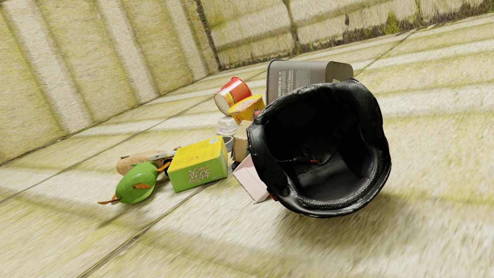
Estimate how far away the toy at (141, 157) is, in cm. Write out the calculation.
Opposite edges: (116, 169), (165, 158)
Actual size ≈ 17.3 cm
Size in the image = √((165 - 116)² + (169 - 158)²) = 50 px
Focal length ≈ 350 px
Depth = focal length × actual size / size in the image = 350 × 17.3 / 50 = 121.1 cm
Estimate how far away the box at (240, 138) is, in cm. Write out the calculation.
Opposite edges: (243, 119), (239, 162)
Actual size ≈ 12.9 cm
Size in the image = √((243 - 239)² + (162 - 119)²) = 43 px
Depth = focal length × actual size / size in the image = 350 × 12.9 / 43 = 105.0 cm
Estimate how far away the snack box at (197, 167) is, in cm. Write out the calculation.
Opposite edges: (167, 173), (228, 153)
Actual size ≈ 19.1 cm
Size in the image = √((228 - 167)² + (173 - 153)²) = 64 px
Depth = focal length × actual size / size in the image = 350 × 19.1 / 64 = 104.5 cm
